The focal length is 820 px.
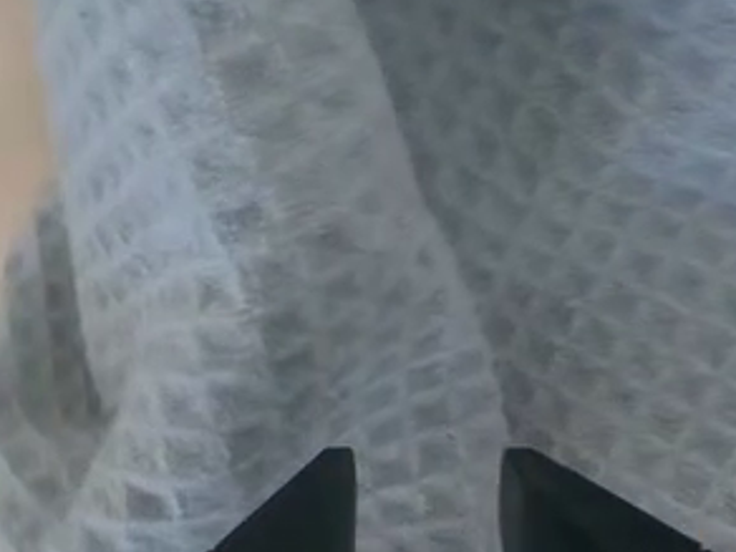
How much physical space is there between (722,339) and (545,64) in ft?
0.173

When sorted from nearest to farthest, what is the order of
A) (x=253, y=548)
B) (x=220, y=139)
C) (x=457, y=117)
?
(x=253, y=548), (x=220, y=139), (x=457, y=117)

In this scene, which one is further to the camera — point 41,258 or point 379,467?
point 41,258

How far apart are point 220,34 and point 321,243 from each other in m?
0.033

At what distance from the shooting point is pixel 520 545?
9.3 cm

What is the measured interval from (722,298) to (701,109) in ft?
0.096

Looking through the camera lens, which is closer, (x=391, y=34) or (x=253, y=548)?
(x=253, y=548)

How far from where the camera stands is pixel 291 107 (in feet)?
0.390

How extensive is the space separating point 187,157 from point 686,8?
0.258 ft

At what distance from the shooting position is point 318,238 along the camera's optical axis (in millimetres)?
116

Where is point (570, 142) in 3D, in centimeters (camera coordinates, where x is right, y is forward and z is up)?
(3.3, 13.7, 2.2)

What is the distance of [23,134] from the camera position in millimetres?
187

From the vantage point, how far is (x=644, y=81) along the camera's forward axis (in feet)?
0.435

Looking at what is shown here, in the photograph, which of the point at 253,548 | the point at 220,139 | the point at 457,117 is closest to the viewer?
the point at 253,548

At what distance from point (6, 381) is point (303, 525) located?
0.088m

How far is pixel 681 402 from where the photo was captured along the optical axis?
125mm

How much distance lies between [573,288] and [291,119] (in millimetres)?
53

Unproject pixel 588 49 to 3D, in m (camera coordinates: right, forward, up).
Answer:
(0.036, 0.137, 0.037)

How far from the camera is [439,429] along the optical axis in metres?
0.123

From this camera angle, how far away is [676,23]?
130 mm

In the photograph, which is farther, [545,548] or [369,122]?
[369,122]

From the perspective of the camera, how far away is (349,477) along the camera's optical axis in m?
0.094

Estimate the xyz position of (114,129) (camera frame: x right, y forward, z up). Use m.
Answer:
(-0.039, 0.126, 0.022)
